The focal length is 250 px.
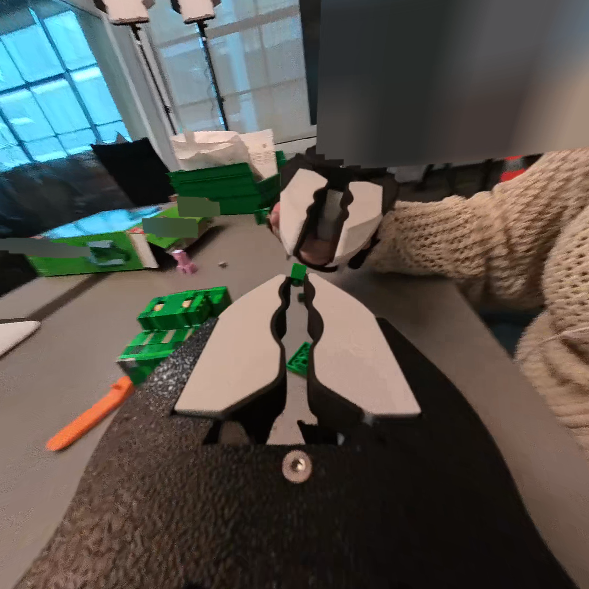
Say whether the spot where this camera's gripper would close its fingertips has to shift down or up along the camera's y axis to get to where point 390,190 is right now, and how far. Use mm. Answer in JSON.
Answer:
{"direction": "up", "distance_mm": 70}

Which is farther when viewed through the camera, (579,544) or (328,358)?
(579,544)

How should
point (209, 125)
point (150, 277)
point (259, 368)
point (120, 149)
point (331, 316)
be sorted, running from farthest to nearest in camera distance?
point (209, 125)
point (120, 149)
point (150, 277)
point (331, 316)
point (259, 368)

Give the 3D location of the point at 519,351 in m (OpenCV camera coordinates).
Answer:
(0.236, 0.060, 0.259)

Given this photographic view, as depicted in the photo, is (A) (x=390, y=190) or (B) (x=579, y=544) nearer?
(B) (x=579, y=544)

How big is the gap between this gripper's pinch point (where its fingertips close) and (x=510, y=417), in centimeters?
16.6

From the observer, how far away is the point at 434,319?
9.60 inches

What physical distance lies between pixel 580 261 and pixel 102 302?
0.548 m

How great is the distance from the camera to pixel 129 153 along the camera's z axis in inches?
52.30

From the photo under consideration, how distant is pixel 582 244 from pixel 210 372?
26.4 cm

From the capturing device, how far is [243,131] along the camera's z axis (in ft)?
12.448

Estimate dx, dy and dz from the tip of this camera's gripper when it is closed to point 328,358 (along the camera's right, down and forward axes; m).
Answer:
(0.010, 0.029, -0.066)

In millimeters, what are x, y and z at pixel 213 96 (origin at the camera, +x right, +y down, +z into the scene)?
(-1181, -2878, 3597)

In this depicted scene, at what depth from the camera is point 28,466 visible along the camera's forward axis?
182 mm

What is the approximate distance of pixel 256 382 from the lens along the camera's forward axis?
0.071 m

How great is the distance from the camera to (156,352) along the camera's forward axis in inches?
7.56

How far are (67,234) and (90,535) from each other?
0.617 meters

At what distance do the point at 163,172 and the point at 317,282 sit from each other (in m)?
1.814

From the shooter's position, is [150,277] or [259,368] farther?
[150,277]

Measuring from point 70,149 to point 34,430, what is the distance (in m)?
5.365

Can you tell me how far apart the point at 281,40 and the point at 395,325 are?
14.708 feet

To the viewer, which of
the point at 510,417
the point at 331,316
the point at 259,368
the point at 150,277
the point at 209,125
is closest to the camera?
the point at 259,368

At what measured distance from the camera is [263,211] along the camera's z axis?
568 millimetres

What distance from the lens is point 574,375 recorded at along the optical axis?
0.157m

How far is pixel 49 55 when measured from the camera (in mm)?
3281

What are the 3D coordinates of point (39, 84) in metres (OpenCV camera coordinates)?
(-3.564, -2.942, 3.457)

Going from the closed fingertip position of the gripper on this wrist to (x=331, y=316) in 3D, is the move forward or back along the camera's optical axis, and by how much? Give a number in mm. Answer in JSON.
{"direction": "back", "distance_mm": 49}
